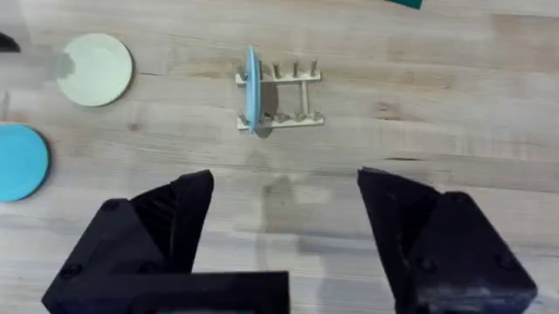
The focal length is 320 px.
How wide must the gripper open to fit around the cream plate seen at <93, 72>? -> 12 cm
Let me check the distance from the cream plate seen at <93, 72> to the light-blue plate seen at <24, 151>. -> 15 cm
